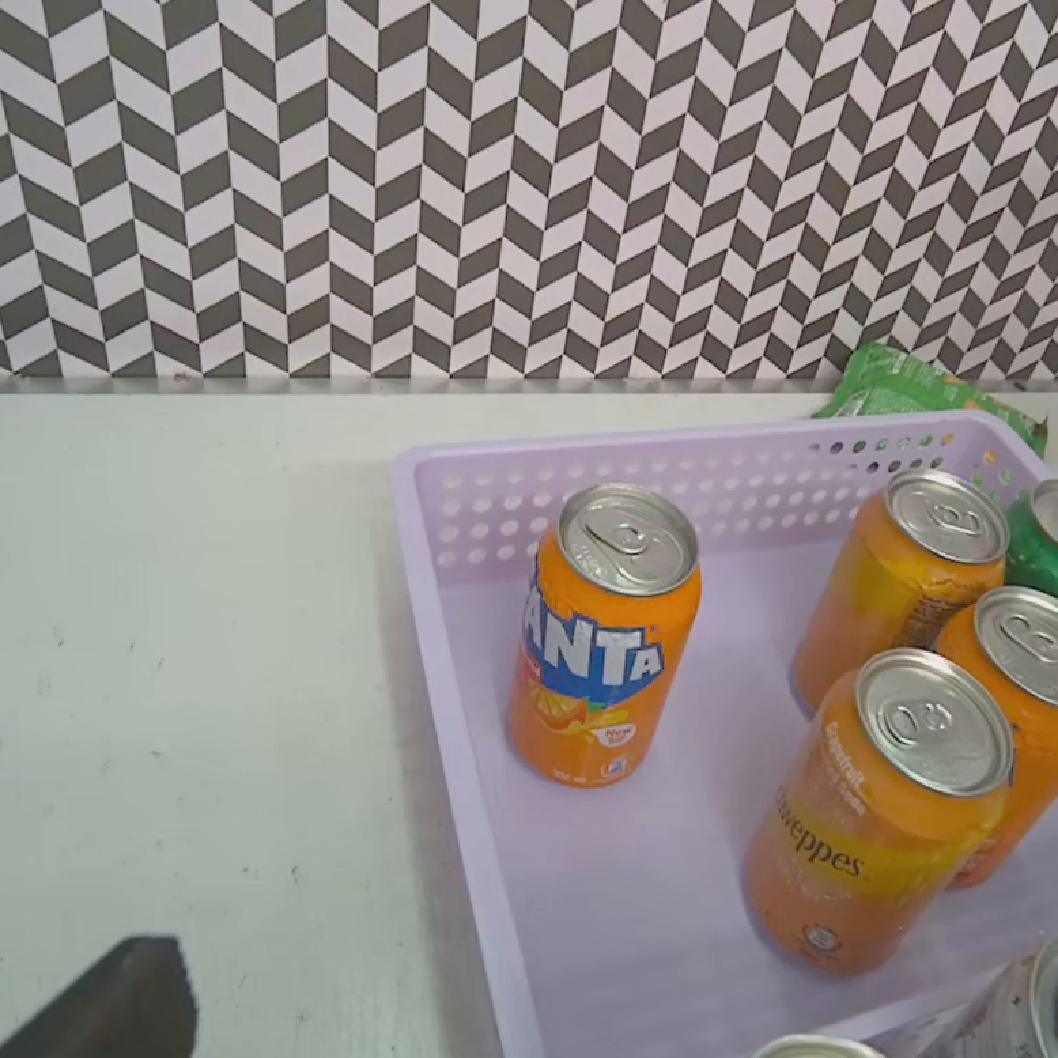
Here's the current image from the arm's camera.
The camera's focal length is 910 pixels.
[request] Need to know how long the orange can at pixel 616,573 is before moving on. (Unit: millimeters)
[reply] approximately 120 mm
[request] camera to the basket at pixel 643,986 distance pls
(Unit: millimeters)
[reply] approximately 342 mm
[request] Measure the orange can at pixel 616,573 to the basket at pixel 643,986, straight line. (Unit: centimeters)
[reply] approximately 14.7 cm
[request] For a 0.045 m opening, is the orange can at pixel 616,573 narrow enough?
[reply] no
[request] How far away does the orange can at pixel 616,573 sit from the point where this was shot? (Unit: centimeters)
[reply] approximately 32.8 cm
